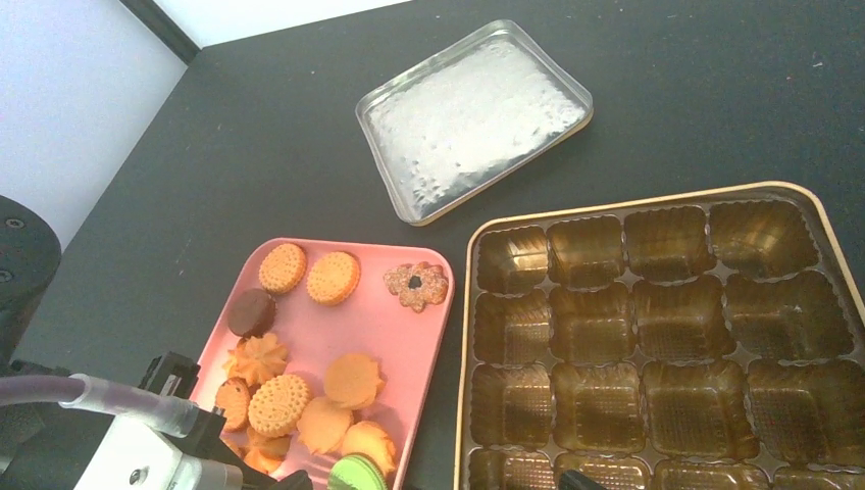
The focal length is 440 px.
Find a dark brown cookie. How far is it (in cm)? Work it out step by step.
Pixel: (253, 306)
Opposite edges: (233, 333), (270, 296)
Apparent size = √((270 - 233)² + (333 - 296)²) = 52 px
True size ≈ 4.4 cm
Depth = focal length · true size / apparent size = 440 · 4.4 / 52 = 37.2 cm
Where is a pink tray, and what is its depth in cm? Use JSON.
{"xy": [367, 326], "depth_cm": 34.4}
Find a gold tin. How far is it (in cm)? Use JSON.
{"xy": [665, 332], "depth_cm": 23.5}
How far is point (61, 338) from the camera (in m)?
0.51
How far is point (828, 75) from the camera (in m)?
0.29
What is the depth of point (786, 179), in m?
0.28
